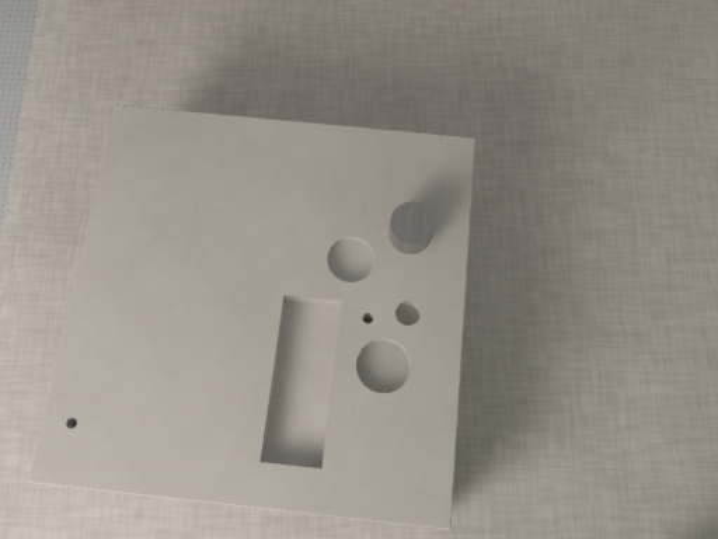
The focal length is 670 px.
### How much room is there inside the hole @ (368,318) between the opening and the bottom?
7 mm

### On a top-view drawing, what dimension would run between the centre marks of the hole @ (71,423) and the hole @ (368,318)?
143 mm

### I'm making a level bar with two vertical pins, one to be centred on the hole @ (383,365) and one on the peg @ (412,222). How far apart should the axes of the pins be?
66 mm

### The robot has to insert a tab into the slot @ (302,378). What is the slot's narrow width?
28 mm

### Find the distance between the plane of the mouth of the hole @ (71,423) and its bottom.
7 mm

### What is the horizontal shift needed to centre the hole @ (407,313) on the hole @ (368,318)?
19 mm

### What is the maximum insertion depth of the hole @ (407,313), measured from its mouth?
7 mm

